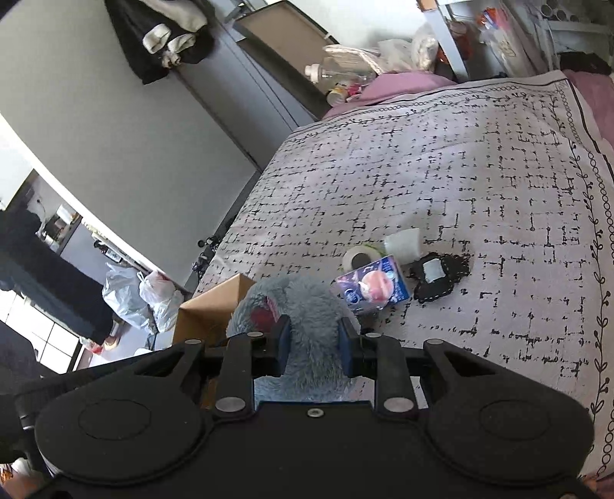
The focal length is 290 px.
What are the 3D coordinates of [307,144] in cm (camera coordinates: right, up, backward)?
(-2.0, 27.5, -68.1)

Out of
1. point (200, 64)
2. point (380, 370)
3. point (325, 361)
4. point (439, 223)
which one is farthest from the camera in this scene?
point (200, 64)

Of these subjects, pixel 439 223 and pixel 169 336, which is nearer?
pixel 439 223

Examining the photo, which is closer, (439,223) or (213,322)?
(439,223)

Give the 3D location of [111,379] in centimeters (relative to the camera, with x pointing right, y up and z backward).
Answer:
(-5.3, -3.2, -5.5)

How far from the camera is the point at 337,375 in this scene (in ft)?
0.43

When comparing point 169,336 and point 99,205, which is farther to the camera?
point 169,336

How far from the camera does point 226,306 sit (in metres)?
0.40

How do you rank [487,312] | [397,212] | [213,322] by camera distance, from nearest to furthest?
1. [487,312]
2. [397,212]
3. [213,322]

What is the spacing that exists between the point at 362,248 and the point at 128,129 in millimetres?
1429

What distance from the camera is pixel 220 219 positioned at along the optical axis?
1.63 m

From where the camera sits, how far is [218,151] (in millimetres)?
1594

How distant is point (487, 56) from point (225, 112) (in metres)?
1.39

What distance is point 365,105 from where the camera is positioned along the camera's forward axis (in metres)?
0.67

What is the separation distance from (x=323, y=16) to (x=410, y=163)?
0.89 m

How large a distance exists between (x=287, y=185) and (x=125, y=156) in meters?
1.09

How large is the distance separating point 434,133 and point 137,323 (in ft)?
5.58

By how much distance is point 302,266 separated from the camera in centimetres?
44.9

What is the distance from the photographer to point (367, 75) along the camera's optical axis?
76.4 cm

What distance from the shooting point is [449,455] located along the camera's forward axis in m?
0.04

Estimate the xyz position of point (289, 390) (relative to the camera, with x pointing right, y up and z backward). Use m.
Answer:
(-0.013, -0.068, -0.132)

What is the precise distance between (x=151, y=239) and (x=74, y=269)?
93.7cm

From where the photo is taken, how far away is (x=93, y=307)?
1.55m
